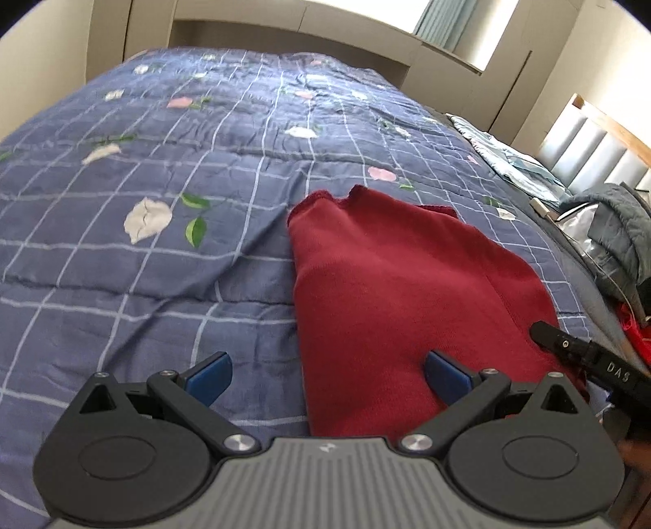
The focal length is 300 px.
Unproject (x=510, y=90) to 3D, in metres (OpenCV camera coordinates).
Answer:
(1.244, -1.307, 1.485)

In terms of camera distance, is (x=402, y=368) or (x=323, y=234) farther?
(x=323, y=234)

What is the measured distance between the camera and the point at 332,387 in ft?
0.471

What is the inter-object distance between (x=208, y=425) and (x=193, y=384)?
38mm

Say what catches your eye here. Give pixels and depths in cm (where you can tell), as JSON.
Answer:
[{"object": "dark red knit garment", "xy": [387, 285], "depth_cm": 17.9}, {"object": "grey jacket", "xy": [619, 228]}, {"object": "blue checked floral quilt", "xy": [163, 265], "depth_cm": 19.5}, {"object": "padded headboard", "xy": [590, 151]}]

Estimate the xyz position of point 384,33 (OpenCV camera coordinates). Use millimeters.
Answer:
(305, -1373, 1230)

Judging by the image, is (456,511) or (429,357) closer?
(456,511)

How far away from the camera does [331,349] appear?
0.505 feet

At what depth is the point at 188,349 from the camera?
166 mm

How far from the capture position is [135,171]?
253 millimetres

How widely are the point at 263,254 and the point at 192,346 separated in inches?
3.80

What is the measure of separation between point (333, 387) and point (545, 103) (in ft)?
7.857

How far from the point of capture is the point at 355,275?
0.179 m

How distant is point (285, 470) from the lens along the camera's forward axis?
51 millimetres

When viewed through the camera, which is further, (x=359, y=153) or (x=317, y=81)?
(x=317, y=81)

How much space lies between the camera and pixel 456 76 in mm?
1437

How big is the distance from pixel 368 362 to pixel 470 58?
2.306m

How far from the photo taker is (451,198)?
40.6cm
